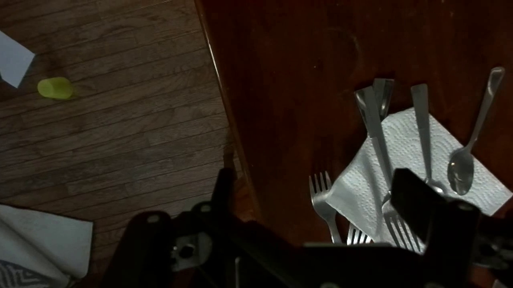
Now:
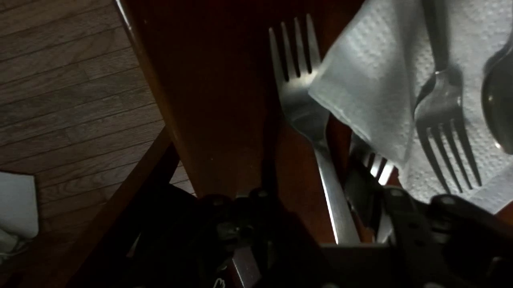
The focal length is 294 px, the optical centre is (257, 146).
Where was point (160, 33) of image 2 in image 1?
[259, 169]
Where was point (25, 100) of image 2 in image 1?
[98, 160]
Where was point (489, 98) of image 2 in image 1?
hidden
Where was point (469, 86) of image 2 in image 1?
hidden
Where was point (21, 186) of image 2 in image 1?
[81, 230]
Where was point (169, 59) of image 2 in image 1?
[261, 180]
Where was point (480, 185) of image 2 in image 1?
hidden
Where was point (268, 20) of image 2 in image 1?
[308, 165]
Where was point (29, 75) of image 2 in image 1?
[105, 141]
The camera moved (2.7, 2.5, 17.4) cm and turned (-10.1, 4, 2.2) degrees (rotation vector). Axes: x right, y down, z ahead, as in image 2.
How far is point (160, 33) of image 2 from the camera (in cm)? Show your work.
Same point in image 1: (259, 169)
Lens distortion: small
Corrected for the turn = (259, 169) rotated by (10.1, -4, -2.2) degrees = (238, 117)
Disparity in y = 117 − 33 = 84 px
Pixels from centre = 117 − 146 = -29 px
Depth = (focal length × move down − pixels from centre × move ahead) / disparity = (294 × 2.5 − (-29) × 17.4) / 84 = (735 − (-504.6)) / 84 = 1239.6 / 84 = 14.8 cm
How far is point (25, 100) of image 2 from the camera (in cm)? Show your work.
Same point in image 1: (98, 160)
Lens distortion: small
Corrected for the turn = (98, 160) rotated by (10.1, -4, -2.2) degrees = (69, 114)
Disparity in x = 69 − 25 = 44 px
Pixels from centre = 69 − 257 = -188 px
Depth = (focal length × move right − pixels from centre × move ahead) / disparity = (294 × 2.7 − (-188) × 17.4) / 44 = (793.8 − (-3271.2)) / 44 = 4065 / 44 = 92.4 cm
